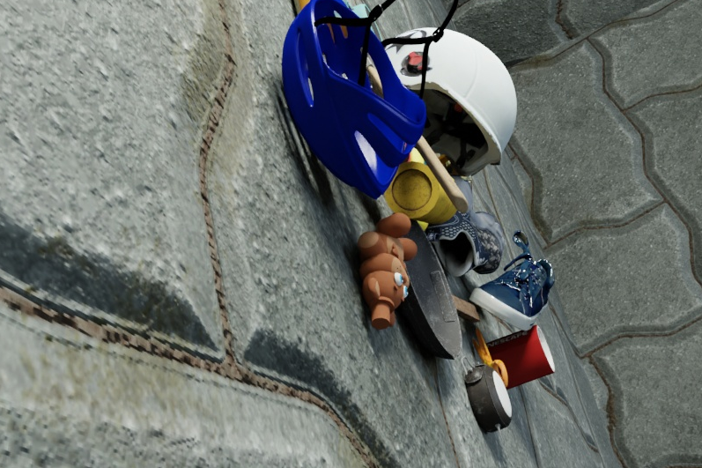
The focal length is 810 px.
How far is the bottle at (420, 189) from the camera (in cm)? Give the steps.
Edges: (402, 163), (441, 223)
True span parallel to the image plane ≈ 9.3 cm
Span in pixels = √((441 - 402)² + (223 - 163)²) = 72 px
Distance from the camera = focal length × true span / span in pixels = 810 × 9.3 / 72 = 104.6 cm
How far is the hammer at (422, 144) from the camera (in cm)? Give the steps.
Edges: (366, 67), (466, 211)
True span parallel to the image plane ≈ 21.1 cm
Span in pixels = √((466 - 366)² + (211 - 67)²) = 175 px
Distance from the camera = focal length × true span / span in pixels = 810 × 21.1 / 175 = 97.7 cm
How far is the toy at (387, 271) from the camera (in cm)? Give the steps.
Edges: (383, 218), (392, 325)
True span parallel to the image plane ≈ 11.6 cm
Span in pixels = √((392 - 383)² + (325 - 218)²) = 107 px
Distance from the camera = focal length × true span / span in pixels = 810 × 11.6 / 107 = 87.8 cm
